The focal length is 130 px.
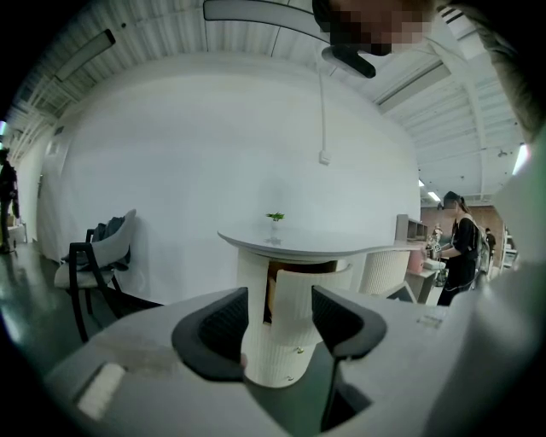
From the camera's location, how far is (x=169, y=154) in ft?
2.201

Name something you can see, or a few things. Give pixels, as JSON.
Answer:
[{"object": "person", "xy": [460, 257]}]

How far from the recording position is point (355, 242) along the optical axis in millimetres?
1015

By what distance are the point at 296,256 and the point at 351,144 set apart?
1278mm

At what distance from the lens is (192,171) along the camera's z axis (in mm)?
717

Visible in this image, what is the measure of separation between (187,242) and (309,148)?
3.569 ft

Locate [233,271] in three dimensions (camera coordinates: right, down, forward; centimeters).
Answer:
(-28.0, 33.5, 79.0)

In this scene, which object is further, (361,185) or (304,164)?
(361,185)

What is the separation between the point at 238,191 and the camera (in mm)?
790

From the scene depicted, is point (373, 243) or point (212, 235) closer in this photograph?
point (212, 235)

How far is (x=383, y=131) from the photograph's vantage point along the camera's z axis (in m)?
1.138

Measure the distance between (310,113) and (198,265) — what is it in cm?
146.4

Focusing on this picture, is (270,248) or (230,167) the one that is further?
(230,167)

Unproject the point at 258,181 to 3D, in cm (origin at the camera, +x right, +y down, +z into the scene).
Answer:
(-11.1, -25.9, 81.7)

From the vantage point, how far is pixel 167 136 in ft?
2.153

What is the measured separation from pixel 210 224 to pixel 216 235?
2.94 inches

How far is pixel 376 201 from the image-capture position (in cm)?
107.8

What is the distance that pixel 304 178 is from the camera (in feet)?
2.925
